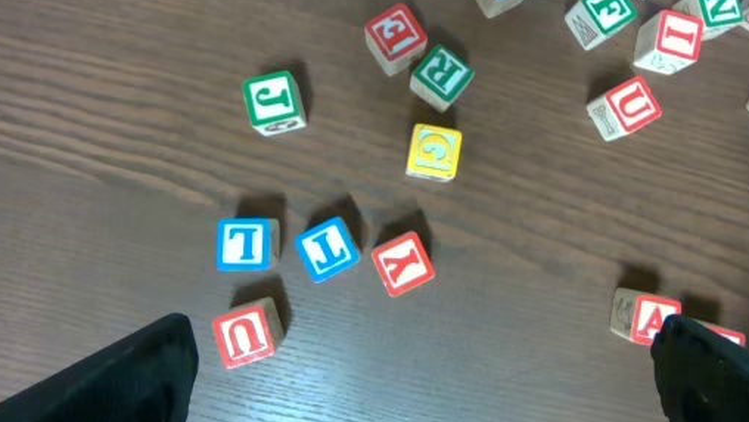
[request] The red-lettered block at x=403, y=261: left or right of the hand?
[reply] Confirmed: left.
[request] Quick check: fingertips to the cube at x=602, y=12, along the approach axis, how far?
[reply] 25.5 cm in the pointing direction.
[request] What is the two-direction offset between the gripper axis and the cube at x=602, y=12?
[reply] To line the gripper up with the cube at x=602, y=12 in its own frame, it should move 11.8 cm right and 3.0 cm up.
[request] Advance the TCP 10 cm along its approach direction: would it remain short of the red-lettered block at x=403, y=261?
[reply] Yep
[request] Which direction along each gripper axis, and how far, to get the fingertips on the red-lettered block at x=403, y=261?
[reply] Go 1.0 cm left, 10.1 cm down and 16.4 cm forward.
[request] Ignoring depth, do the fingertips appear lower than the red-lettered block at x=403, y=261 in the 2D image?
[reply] Yep.
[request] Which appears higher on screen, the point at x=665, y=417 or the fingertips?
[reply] The fingertips are higher in the image.
